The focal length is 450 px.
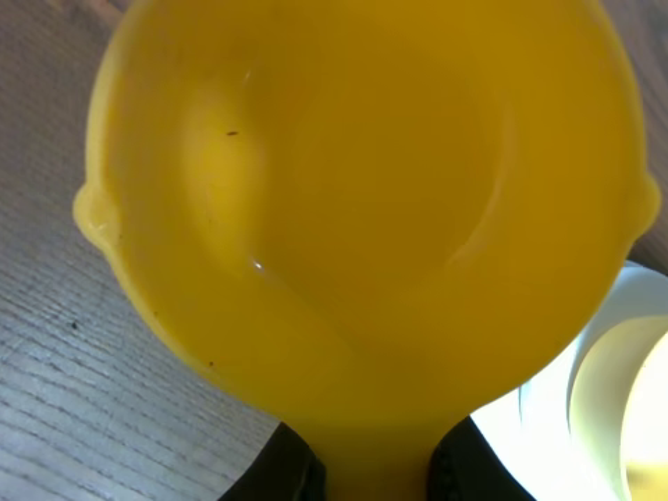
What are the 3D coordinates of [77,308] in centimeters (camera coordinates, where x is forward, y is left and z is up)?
(20.4, 10.9, -2.5)

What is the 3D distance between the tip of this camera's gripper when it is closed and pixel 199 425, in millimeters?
149

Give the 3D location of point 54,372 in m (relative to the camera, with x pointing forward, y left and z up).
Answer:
(0.201, 0.117, -0.051)

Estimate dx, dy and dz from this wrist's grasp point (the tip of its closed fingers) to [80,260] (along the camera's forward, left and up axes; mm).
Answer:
(109, 116, 29)

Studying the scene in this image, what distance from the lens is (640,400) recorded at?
0.793 ft

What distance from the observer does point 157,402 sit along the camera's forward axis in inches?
8.36

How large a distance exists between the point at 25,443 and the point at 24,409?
0.01 meters

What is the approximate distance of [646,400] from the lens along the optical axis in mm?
242

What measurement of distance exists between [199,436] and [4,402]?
0.08 meters

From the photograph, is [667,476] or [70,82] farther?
[667,476]

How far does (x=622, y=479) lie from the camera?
0.604 ft

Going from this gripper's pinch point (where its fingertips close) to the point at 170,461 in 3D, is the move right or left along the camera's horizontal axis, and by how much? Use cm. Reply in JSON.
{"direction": "left", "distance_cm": 8.3}

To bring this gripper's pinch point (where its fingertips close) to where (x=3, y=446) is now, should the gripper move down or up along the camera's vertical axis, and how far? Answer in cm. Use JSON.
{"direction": "down", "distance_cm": 4.6}

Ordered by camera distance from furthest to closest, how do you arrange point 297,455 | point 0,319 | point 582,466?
point 582,466, point 0,319, point 297,455

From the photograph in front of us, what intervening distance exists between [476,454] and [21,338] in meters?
0.20

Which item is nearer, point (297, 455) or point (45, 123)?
point (297, 455)

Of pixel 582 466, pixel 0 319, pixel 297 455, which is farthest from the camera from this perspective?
pixel 582 466

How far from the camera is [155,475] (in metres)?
0.21

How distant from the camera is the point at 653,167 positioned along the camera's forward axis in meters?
0.30

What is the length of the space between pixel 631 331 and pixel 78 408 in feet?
0.87

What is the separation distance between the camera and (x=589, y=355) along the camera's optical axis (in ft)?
0.75

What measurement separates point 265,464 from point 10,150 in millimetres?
194

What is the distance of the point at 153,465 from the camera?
0.21 meters

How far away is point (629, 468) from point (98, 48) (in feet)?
1.13

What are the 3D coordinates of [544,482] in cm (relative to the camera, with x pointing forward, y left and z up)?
(23.9, -11.7, -12.9)

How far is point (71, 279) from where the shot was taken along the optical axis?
203mm
